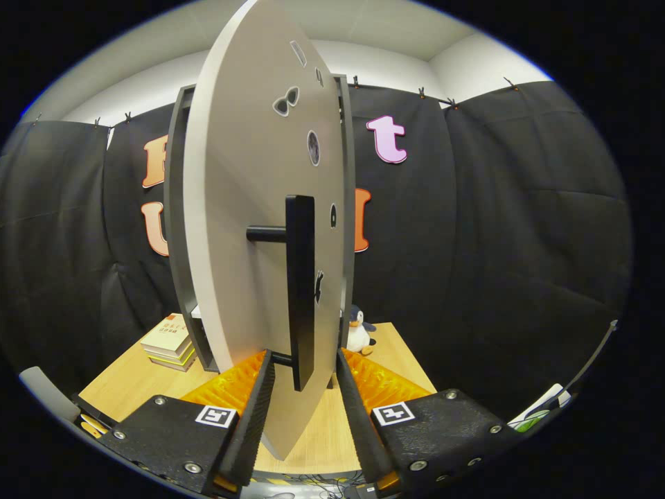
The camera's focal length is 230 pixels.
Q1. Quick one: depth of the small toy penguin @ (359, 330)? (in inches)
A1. ~28.9 inches.

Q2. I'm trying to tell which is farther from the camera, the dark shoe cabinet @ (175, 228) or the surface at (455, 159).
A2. The surface at (455, 159).

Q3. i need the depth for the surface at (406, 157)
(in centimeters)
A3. ~82.4 centimeters.

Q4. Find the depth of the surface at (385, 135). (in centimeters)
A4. ~80.7 centimeters.

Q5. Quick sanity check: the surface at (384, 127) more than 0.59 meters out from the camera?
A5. Yes.

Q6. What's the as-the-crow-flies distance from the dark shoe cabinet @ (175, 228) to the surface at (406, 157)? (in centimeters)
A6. ~85.3 centimeters.

